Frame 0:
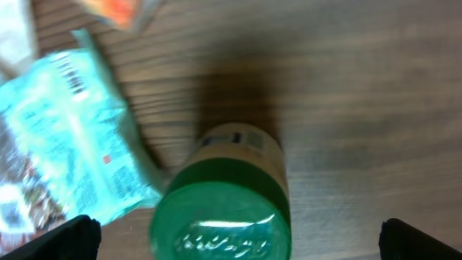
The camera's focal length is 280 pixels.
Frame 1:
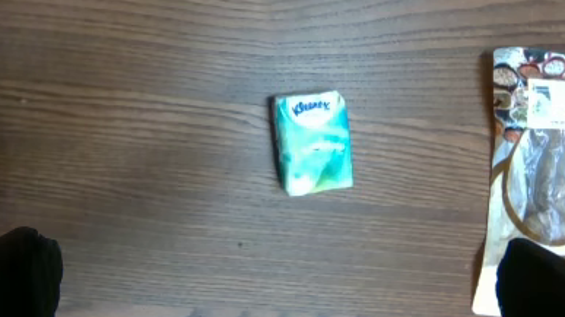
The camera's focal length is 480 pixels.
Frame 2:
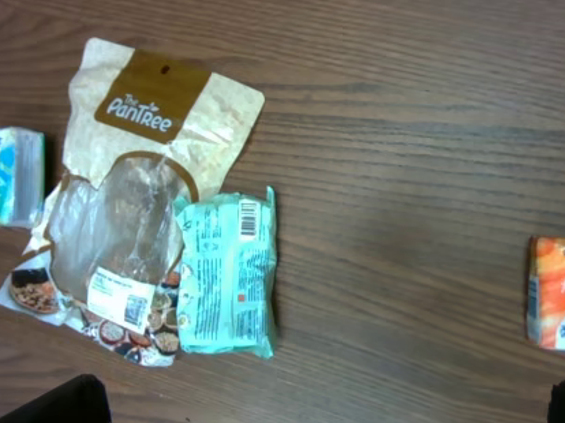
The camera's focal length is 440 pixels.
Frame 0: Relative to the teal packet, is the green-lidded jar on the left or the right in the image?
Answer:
right
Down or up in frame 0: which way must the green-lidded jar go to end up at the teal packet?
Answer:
up
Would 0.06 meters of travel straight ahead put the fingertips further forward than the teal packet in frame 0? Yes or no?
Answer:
no
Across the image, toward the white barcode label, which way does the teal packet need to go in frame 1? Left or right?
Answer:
right
